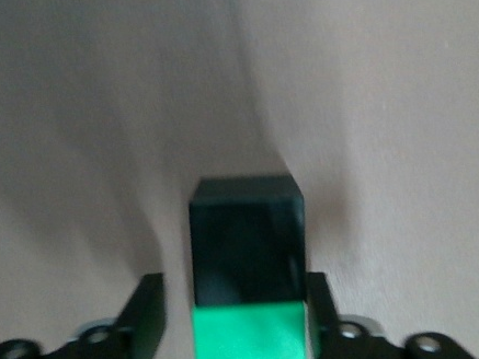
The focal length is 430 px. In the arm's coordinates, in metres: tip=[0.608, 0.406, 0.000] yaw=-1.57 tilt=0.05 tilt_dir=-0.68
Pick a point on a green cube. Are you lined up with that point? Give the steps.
Green cube: at (248, 350)
Going straight down, the gripper lands at: (234, 292)
Gap right in the image ≈ 0.005 m
Gap up in the image ≈ -0.002 m
Image right, in the arm's axes = (cos(yaw), sin(yaw)) = (cos(-1.57), sin(-1.57)) = (0.001, -1.000)
Image up, in the arm's axes = (-sin(yaw), cos(yaw)) = (1.000, 0.001)
Move = gap right × image right + gap up × image up = 0.005 × (0.001, -1.000) + (-0.002) × (1.000, 0.001) = (-0.002, -0.005) m
Goal = tip + move = (0.608, 0.406) + (-0.002, -0.005) = (0.606, 0.401) m
Distance to move = √((-0.002)² + (-0.005)²) = 0.005 m
Lined up (within 0.02 m)? 0.005 < 0.02, so yes
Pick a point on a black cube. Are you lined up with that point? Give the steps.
Black cube: at (246, 241)
Going straight down, the gripper lands at: (234, 292)
Gap right in the image ≈ 0.005 m
Gap up in the image ≈ 0.032 m
Image right, in the arm's axes = (cos(yaw), sin(yaw)) = (cos(-1.57), sin(-1.57)) = (0.001, -1.000)
Image up, in the arm's axes = (-sin(yaw), cos(yaw)) = (1.000, 0.001)
Move = gap right × image right + gap up × image up = 0.005 × (0.001, -1.000) + 0.032 × (1.000, 0.001) = (0.032, -0.005) m
Goal = tip + move = (0.608, 0.406) + (0.032, -0.005) = (0.640, 0.401) m
Distance to move = √(0.032² + (-0.005)²) = 0.032 m
Lined up (within 0.02 m)? 0.032 ≥ 0.02, so no
